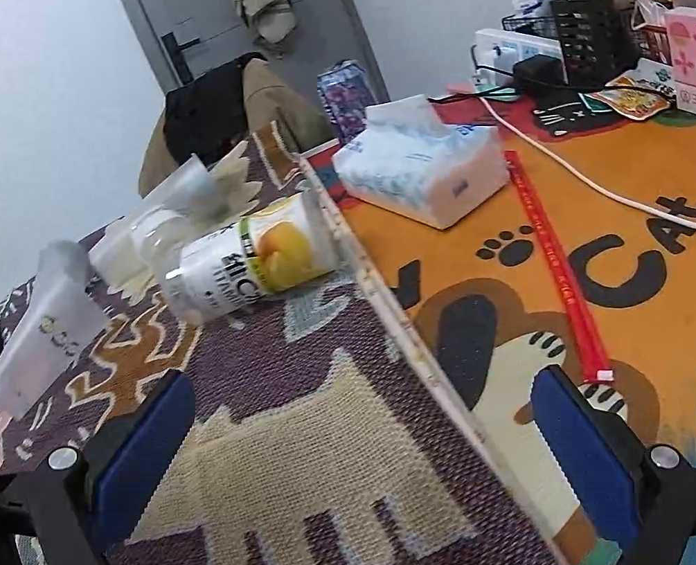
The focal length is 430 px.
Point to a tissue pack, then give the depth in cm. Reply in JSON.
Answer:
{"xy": [424, 172], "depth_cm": 30.2}

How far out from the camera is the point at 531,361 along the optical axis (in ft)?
0.677

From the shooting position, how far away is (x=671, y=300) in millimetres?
189

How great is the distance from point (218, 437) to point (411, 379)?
0.391 feet

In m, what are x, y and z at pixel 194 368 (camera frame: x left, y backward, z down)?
(0.114, -0.299, 0.065)

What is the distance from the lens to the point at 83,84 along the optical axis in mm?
1409

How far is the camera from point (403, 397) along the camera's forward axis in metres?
0.201

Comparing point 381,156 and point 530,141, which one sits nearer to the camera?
point 381,156

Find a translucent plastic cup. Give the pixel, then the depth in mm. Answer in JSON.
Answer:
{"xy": [47, 331], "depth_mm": 335}

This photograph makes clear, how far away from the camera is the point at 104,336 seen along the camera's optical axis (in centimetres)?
39.2

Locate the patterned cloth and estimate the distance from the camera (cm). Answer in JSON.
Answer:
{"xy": [334, 500], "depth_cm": 17.8}

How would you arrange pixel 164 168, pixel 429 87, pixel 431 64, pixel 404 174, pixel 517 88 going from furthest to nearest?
pixel 429 87 → pixel 431 64 → pixel 164 168 → pixel 517 88 → pixel 404 174

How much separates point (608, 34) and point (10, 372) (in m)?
0.755

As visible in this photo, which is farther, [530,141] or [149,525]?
[530,141]

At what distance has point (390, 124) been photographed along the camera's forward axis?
1.129ft

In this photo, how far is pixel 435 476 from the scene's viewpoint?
0.164 metres

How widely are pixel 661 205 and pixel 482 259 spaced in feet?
0.480

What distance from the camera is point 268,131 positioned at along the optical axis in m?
0.575

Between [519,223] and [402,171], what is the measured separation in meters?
0.098

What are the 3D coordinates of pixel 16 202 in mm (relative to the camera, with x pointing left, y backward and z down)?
(1557, -1519, -332)
